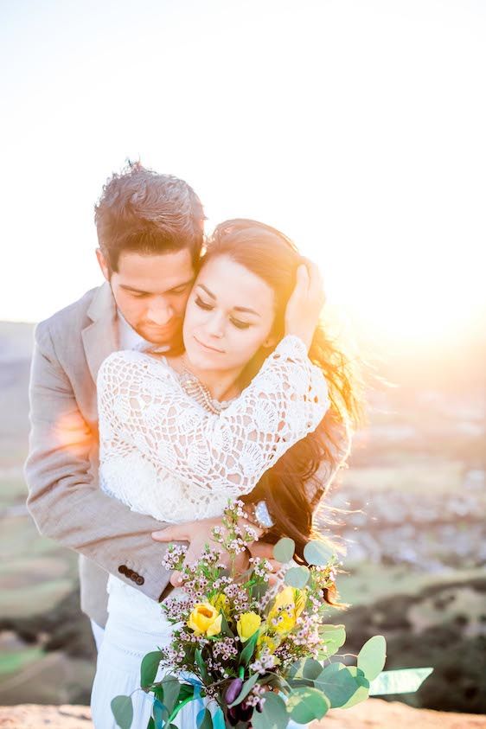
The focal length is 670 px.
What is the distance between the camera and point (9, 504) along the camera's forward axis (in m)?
9.51

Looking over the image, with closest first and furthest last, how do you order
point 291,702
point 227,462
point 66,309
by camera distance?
point 291,702 → point 227,462 → point 66,309

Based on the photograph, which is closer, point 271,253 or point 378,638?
point 378,638

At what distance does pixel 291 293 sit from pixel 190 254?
1.31ft

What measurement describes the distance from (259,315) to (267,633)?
1.15m

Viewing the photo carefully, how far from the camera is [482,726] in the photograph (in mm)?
3822

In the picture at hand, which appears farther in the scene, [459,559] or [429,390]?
[429,390]

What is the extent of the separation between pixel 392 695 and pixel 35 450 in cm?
526

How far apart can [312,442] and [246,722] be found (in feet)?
3.70

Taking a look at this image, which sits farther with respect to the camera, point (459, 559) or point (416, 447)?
point (416, 447)

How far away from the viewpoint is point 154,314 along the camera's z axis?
2486mm

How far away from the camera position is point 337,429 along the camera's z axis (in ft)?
8.78

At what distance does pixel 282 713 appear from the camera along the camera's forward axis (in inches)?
58.4

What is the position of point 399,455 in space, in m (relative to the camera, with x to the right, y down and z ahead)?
(2.80, 1.63, 12.09)

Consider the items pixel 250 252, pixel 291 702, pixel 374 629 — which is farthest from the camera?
pixel 374 629

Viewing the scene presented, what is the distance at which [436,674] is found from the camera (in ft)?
22.3

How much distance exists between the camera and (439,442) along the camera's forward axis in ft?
41.7

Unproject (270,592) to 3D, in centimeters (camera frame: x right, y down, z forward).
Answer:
(7, 58, 170)

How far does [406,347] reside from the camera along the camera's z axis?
11.4 metres

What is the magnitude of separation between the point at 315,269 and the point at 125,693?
5.26 ft

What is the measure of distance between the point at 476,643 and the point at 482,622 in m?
0.51

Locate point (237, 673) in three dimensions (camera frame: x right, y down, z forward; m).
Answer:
(-0.01, 0.71, 1.55)

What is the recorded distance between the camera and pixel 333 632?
172 cm
